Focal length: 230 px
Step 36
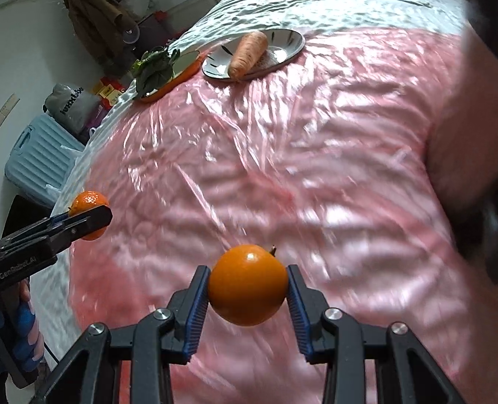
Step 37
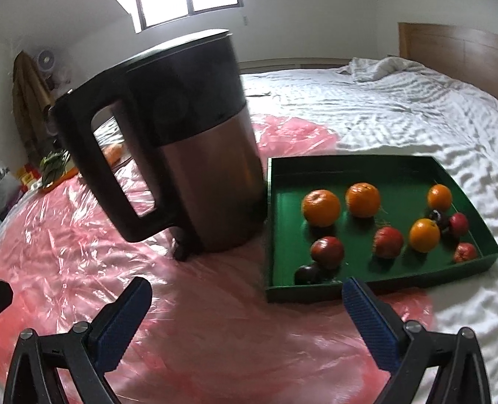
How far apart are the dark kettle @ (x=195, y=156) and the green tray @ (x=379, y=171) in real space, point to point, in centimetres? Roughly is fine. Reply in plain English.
The distance is about 30 cm.
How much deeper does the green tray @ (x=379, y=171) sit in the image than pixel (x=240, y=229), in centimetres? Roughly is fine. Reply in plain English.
Estimated 7 cm.
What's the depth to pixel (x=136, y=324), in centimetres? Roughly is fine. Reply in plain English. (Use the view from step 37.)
Looks like 8 cm.
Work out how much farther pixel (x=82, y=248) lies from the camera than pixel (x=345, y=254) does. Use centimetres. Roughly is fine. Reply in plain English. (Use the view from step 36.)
12 cm more distance.
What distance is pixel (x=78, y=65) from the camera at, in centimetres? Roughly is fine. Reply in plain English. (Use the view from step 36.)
Its depth is about 111 cm.
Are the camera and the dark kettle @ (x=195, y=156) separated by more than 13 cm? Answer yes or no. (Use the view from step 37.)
Yes
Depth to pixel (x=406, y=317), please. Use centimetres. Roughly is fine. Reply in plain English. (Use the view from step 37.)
Close to 14 cm.
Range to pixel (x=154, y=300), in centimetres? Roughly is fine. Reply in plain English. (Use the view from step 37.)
About 20 cm from the camera.
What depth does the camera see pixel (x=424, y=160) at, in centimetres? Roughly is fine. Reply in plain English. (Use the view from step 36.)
It's 17 cm away.
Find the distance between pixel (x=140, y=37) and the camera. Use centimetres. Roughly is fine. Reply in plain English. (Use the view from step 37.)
Close to 145 cm.
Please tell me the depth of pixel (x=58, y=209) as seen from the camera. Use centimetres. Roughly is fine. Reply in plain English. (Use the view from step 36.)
About 38 cm.
